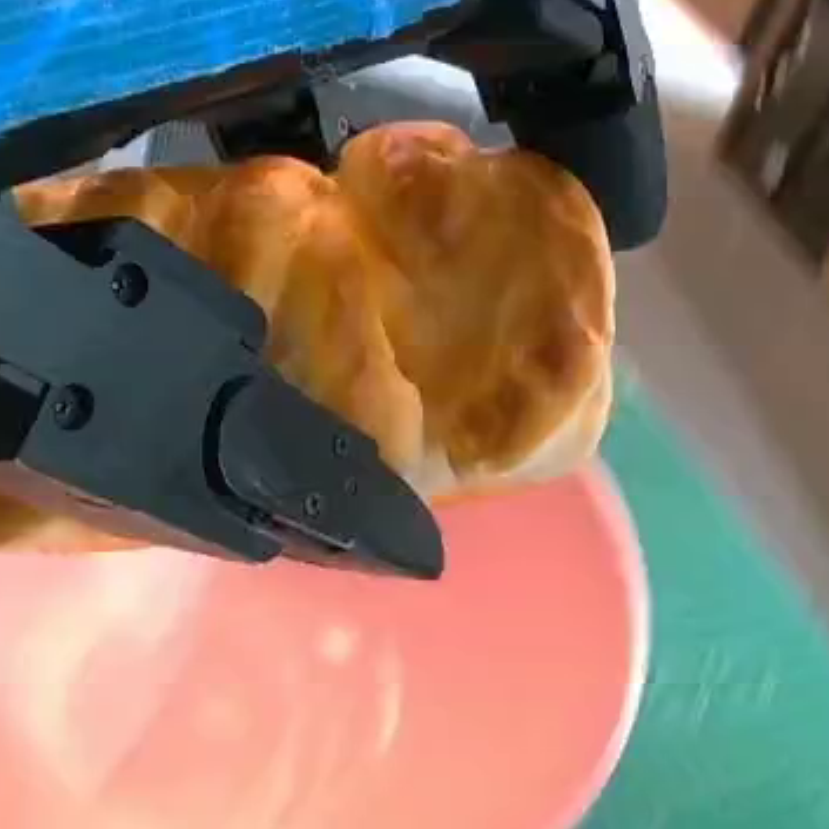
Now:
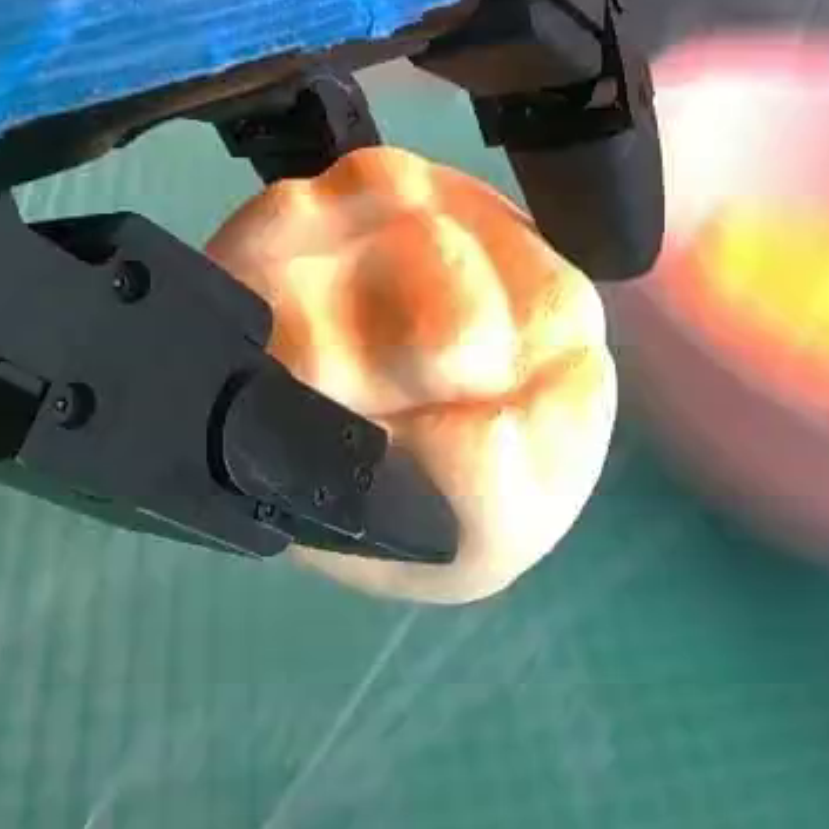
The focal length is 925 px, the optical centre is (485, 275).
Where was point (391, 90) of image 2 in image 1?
out of view
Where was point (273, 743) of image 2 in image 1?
out of view
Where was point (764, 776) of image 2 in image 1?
out of view
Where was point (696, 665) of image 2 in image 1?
out of view
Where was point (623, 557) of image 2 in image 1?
out of view
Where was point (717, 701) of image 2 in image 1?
out of view
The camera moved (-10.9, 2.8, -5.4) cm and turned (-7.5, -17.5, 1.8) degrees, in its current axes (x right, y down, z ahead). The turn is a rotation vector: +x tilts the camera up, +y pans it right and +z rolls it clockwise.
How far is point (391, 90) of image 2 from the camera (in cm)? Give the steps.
In image 1: out of view, so can't triangulate
Depth by eye: about 46.5 cm
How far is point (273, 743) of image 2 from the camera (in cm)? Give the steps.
In image 1: out of view, so can't triangulate
Depth by eye: about 22.0 cm
